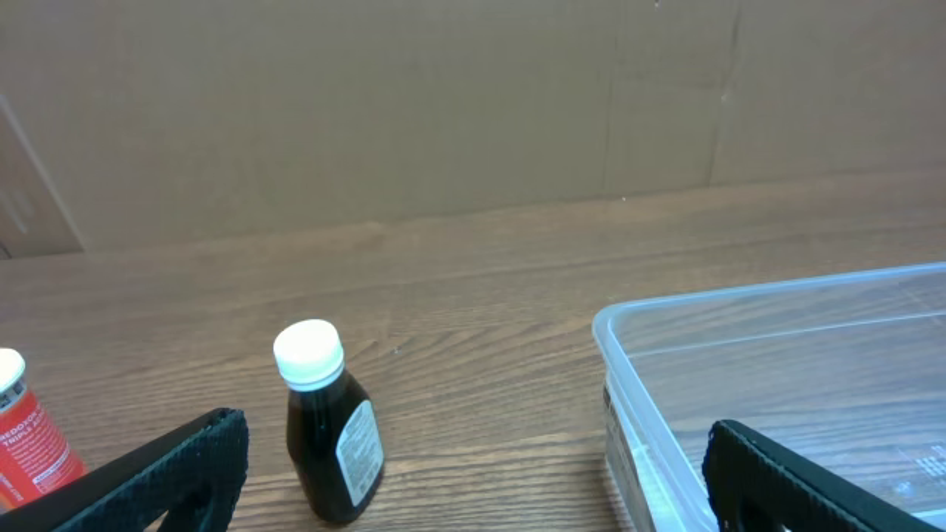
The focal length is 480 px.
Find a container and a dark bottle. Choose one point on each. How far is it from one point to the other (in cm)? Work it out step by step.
Container: pixel (806, 356), depth ≈ 27.0 cm
Dark bottle: pixel (333, 438), depth ≈ 23.2 cm
Offset across the image ≈ 25.9 cm
Depth offset = 27.0 - 23.2 = 3.8 cm
Total distance = √(offset across the image² + depth offset²) = √(25.9² + 3.8²) = 26.2 cm
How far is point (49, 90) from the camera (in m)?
0.496
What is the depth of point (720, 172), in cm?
63.3
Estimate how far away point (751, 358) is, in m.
0.274
